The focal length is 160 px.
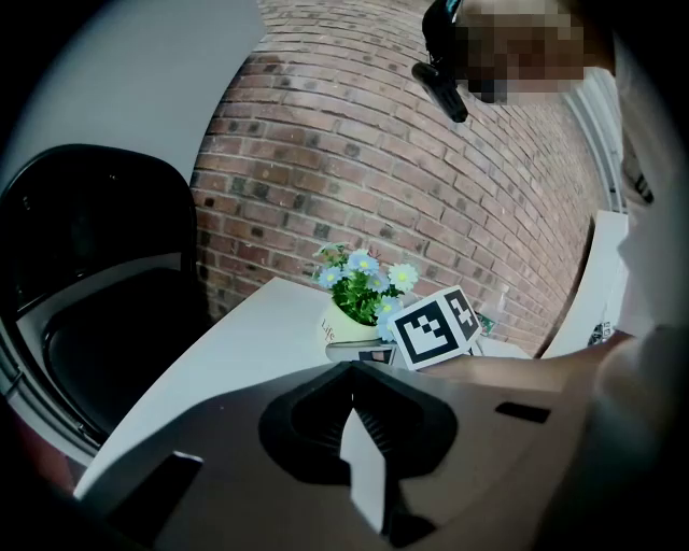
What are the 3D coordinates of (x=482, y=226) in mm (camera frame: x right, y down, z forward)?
(458, -168, 439)

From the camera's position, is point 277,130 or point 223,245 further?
point 223,245

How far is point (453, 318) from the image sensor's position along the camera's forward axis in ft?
0.437

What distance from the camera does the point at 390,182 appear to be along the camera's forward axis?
39.4 cm

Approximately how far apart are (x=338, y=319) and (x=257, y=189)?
40.8cm

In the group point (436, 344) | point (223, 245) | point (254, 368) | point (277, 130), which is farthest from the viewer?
point (223, 245)

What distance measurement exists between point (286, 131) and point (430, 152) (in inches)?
15.76

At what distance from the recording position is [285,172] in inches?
14.68

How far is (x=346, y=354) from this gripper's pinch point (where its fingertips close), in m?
0.105

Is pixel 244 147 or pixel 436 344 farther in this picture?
pixel 244 147

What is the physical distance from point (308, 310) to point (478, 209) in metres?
0.599

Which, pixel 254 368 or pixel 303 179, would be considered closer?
pixel 254 368

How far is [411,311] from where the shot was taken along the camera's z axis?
15.8cm

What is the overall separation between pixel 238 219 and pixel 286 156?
0.721 ft

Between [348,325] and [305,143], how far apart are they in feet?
1.485

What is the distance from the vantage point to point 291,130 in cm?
33.6

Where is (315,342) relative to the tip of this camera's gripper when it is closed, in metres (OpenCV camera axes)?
(-0.063, 0.066, 0.168)

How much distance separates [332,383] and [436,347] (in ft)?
0.363

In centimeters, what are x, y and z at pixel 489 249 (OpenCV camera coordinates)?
(50.8, -9.7, 46.5)

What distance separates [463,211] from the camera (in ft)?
1.388

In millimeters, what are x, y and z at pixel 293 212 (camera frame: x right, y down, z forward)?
(-143, -172, 408)

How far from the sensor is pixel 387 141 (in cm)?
35.7

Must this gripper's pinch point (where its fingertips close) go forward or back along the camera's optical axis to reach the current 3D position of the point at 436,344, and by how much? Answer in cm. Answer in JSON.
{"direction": "forward", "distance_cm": 2.7}

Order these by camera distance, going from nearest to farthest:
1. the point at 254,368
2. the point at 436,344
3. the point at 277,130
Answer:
the point at 436,344
the point at 254,368
the point at 277,130

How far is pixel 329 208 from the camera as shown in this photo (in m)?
0.410

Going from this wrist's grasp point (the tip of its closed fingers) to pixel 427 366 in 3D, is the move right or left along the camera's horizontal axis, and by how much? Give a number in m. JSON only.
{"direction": "right", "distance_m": 0.073}

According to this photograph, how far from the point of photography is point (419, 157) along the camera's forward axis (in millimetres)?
372
